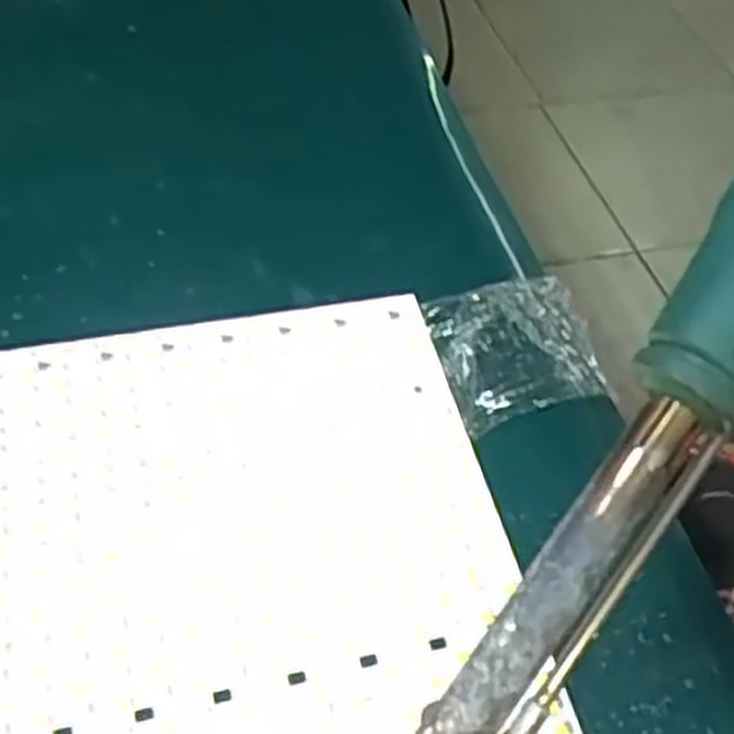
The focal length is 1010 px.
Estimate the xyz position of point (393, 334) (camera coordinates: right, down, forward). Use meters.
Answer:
(0.009, -0.010, 0.328)

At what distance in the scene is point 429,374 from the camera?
0.315 m

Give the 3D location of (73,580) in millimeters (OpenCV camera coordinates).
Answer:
(-74, 55, 266)

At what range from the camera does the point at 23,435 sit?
296mm

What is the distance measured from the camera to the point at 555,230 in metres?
1.444

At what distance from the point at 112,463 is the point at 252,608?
6.2 centimetres

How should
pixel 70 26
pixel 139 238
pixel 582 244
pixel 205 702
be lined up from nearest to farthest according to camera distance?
pixel 205 702 < pixel 139 238 < pixel 70 26 < pixel 582 244

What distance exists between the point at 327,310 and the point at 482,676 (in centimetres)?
16.6

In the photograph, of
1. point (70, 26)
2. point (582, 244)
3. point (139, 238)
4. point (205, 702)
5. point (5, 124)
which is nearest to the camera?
point (205, 702)

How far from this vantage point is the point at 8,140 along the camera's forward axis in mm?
397

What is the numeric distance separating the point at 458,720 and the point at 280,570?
90 millimetres

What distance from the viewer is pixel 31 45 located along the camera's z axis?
0.443 m

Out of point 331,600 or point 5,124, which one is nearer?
point 331,600

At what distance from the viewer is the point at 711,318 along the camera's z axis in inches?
7.55

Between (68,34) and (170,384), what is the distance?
211 mm

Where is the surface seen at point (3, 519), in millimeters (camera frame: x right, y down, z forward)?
(-95, 41, 278)

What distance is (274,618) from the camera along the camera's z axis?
25.9cm

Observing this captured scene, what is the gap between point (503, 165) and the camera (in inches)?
61.32

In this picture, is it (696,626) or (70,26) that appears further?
(70,26)

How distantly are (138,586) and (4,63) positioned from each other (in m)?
0.265

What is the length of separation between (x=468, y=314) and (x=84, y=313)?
0.123 metres

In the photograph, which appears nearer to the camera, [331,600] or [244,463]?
[331,600]

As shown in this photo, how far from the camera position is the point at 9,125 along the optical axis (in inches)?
15.95
